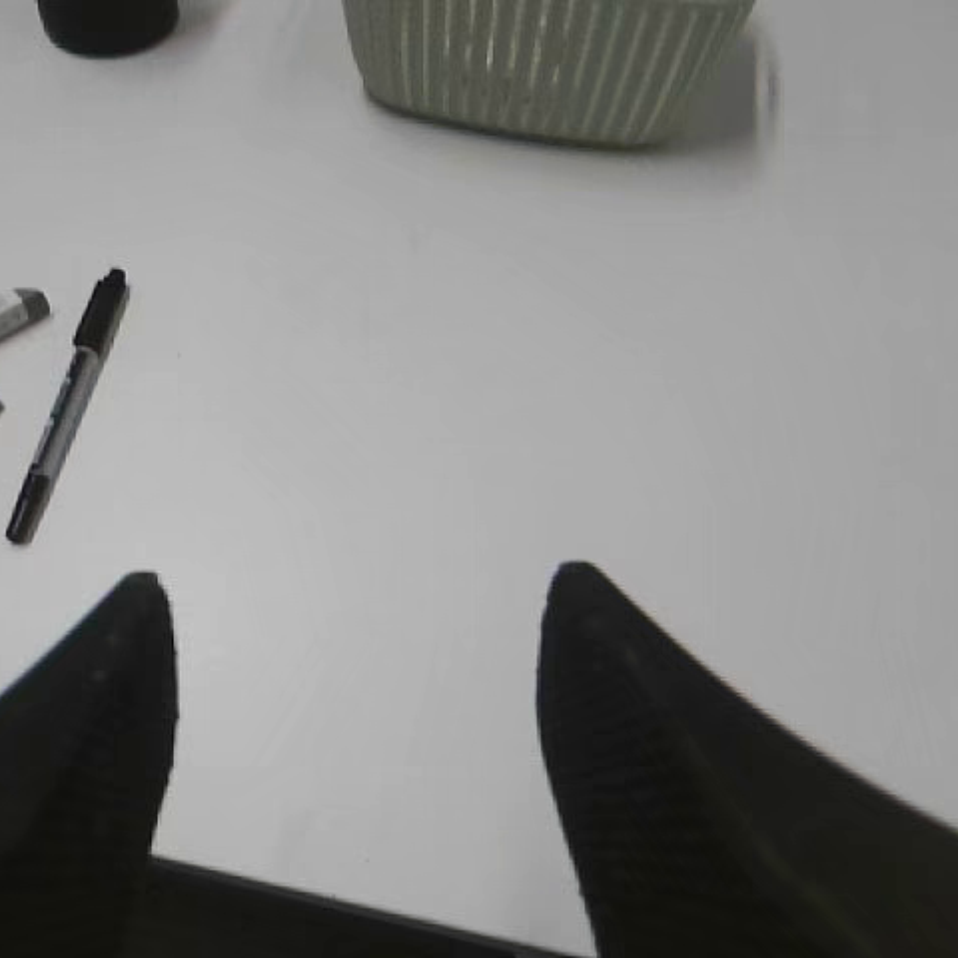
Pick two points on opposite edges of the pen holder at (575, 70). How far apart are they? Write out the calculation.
Real span ≈ 17.1 cm
Edge pixels: (362, 73), (711, 73)
Span in pixels = 711 - 362 = 349 px
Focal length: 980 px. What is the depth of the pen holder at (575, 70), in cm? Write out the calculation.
Depth = focal length · real span / span in pixels = 980 · 17.1 / 349 = 48.0 cm
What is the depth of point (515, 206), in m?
0.486
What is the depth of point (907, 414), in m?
0.418
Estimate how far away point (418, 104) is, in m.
0.509
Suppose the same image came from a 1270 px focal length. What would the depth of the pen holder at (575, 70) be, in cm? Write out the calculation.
Depth = focal length · real span / span in pixels = 1270 · 17.1 / 349 = 62.2 cm
